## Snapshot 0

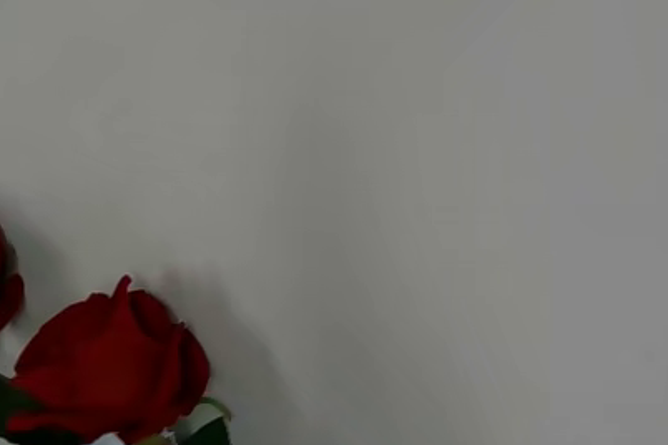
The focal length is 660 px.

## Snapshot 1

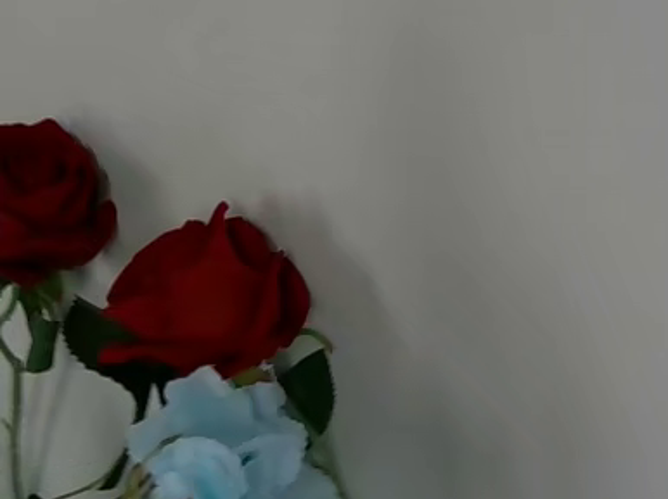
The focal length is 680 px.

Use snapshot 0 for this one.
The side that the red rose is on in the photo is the left.
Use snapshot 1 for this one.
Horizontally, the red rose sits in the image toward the left.
